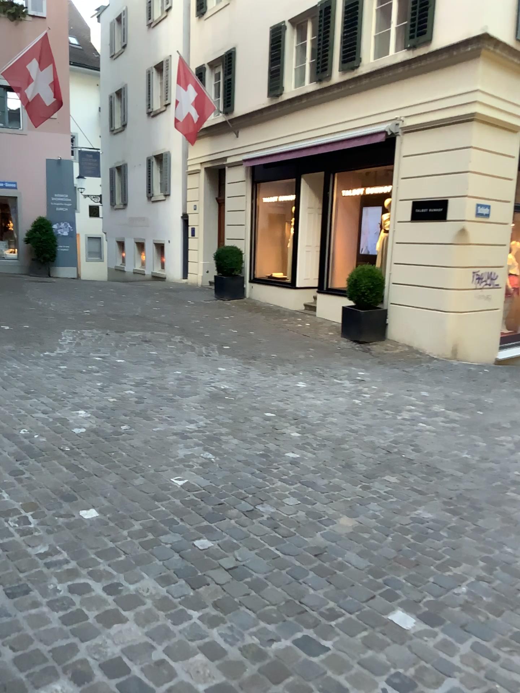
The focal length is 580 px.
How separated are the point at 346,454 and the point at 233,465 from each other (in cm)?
95

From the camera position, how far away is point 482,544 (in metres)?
2.95

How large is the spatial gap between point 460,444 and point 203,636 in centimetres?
335

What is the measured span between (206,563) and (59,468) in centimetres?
128

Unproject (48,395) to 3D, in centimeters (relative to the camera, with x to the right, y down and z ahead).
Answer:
(-177, 47, 485)

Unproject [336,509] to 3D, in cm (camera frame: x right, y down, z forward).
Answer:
(43, 94, 319)

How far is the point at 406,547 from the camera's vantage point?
9.26ft

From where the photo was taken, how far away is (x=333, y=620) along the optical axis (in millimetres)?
2162

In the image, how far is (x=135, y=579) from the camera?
7.43ft

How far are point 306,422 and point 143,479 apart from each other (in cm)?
196

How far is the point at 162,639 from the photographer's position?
1.94 metres

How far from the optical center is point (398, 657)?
6.52 ft

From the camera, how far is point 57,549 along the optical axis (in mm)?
2434

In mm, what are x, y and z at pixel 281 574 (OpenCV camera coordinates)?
(96, 997, 2441)

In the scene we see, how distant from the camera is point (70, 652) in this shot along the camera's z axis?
1821mm

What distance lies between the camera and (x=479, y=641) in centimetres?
213
